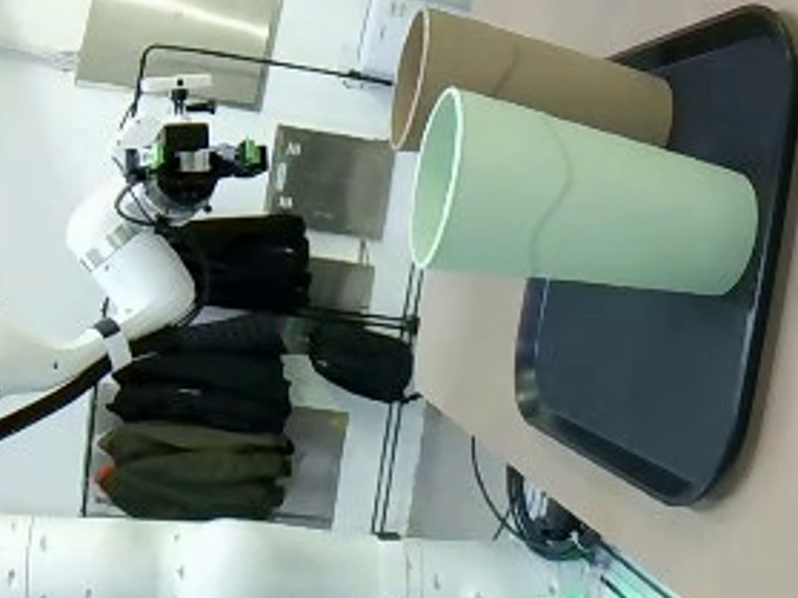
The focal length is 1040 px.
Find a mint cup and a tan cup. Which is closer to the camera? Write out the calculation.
Mint cup: at (527, 193), depth: about 45.3 cm
Tan cup: at (450, 50), depth: about 54.7 cm
Depths: 45.3 < 54.7
Closer: mint cup
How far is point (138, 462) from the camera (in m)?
4.112
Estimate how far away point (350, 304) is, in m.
4.530
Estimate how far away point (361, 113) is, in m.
4.410
